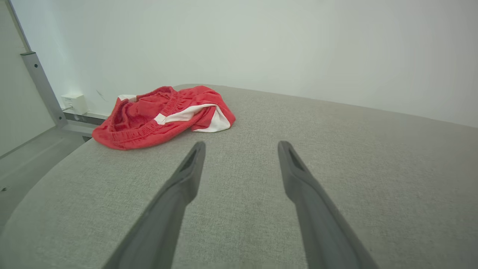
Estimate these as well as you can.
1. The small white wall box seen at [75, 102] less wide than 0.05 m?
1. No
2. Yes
1.
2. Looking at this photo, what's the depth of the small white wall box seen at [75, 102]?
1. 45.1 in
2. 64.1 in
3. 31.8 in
3.
